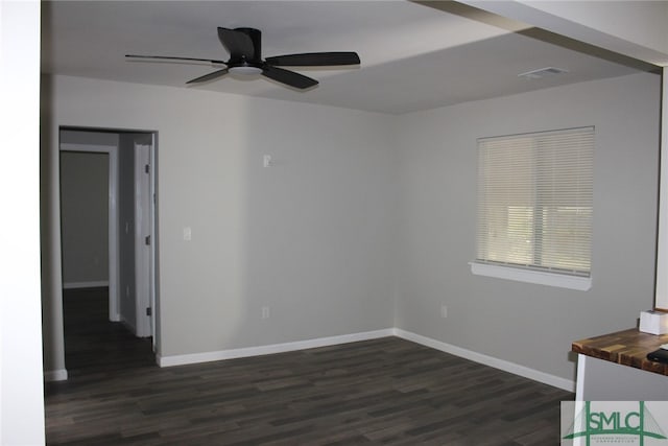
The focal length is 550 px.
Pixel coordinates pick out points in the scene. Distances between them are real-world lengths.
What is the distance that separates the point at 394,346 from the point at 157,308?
2.45 metres

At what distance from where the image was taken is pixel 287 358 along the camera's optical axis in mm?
5340

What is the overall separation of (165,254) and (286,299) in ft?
4.33

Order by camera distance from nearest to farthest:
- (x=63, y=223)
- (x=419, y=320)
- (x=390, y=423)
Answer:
(x=390, y=423) → (x=419, y=320) → (x=63, y=223)

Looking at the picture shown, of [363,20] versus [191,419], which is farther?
[191,419]

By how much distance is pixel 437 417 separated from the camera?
393 cm

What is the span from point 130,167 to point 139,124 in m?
1.89

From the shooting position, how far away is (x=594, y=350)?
252cm

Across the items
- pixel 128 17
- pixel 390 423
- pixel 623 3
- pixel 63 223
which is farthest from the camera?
pixel 63 223

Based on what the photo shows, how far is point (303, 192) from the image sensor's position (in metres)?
5.67

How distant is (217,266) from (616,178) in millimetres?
3506

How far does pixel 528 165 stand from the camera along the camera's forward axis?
16.0 ft

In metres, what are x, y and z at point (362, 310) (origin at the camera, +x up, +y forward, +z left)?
(-0.98, 6.12, -0.32)

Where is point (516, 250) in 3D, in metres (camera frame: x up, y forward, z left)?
(-0.25, 5.01, -1.66)

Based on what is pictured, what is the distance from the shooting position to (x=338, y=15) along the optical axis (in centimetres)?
292

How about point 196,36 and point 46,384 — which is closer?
point 196,36

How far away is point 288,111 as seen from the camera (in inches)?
218

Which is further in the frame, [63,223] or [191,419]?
[63,223]

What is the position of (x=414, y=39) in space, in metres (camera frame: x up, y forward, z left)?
(1.12, 3.34, -0.49)

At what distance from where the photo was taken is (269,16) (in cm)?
296

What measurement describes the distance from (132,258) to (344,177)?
2.71 m

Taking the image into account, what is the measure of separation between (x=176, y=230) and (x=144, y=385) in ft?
4.51

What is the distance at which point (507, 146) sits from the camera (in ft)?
16.5
